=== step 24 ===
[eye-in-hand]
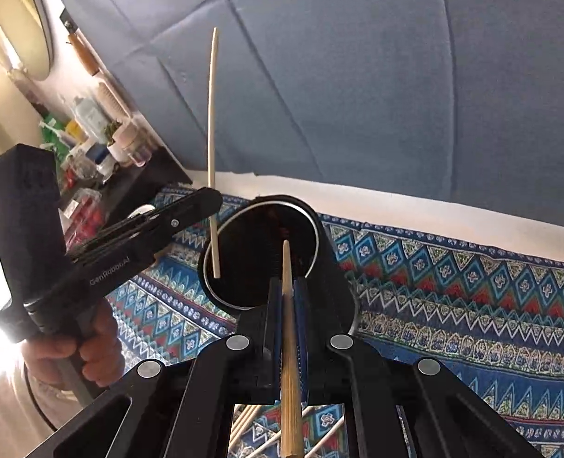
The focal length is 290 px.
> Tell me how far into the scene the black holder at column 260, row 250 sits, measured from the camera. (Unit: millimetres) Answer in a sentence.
The camera is separated from the black holder at column 260, row 250 by 271 millimeters.
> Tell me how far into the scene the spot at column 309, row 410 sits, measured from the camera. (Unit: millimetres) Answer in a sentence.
In camera coordinates, the spot at column 309, row 410 has a depth of 268 millimeters.
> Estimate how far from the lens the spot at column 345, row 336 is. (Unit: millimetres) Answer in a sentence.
The range from the camera to the spot at column 345, row 336 is 81 millimeters.
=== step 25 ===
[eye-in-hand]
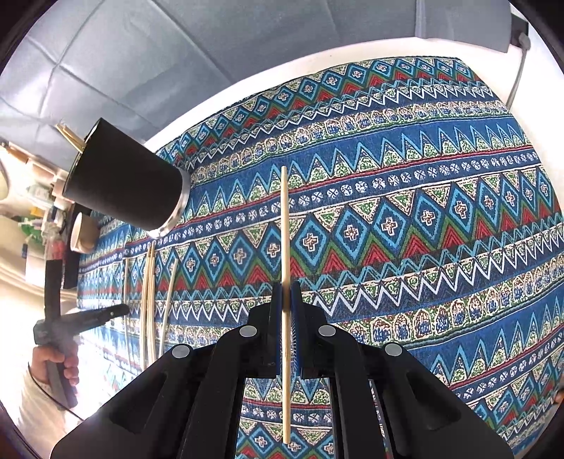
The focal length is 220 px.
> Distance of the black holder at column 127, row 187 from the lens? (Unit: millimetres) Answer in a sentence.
The black holder at column 127, row 187 sits 199 millimeters from the camera.
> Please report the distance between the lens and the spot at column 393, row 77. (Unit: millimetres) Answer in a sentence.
Looking through the camera, the spot at column 393, row 77 is about 192 millimeters away.
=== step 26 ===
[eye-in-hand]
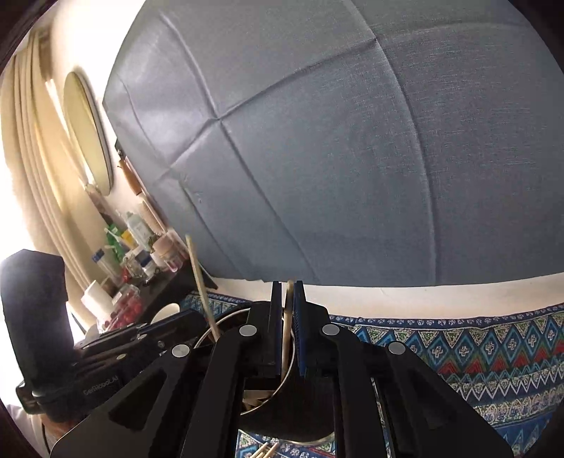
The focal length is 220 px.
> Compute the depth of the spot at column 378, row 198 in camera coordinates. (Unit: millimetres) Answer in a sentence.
The estimated depth of the spot at column 378, row 198 from the camera is 210 millimeters.
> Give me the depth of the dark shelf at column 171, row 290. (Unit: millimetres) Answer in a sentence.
Looking through the camera, the dark shelf at column 171, row 290 is about 533 millimeters away.
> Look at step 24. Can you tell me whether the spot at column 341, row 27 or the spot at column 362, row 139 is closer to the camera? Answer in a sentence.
Of the two, the spot at column 341, row 27 and the spot at column 362, row 139, the one nearest the camera is the spot at column 341, row 27.
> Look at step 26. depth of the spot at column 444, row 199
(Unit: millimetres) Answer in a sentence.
The camera sees the spot at column 444, row 199 at a depth of 168 millimeters.
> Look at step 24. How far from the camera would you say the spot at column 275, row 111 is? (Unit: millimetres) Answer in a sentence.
The spot at column 275, row 111 has a depth from the camera of 351 millimeters.
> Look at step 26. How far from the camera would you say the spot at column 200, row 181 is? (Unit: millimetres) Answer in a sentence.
The spot at column 200, row 181 appears at a camera distance of 342 millimeters.
